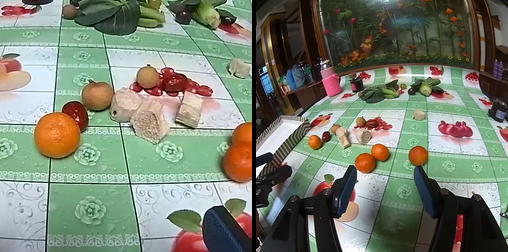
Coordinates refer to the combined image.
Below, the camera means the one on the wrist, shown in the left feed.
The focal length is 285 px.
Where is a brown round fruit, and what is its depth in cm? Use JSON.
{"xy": [98, 95], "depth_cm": 24.4}
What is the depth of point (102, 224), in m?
0.176
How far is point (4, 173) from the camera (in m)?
0.202
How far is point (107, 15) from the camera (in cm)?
37.9
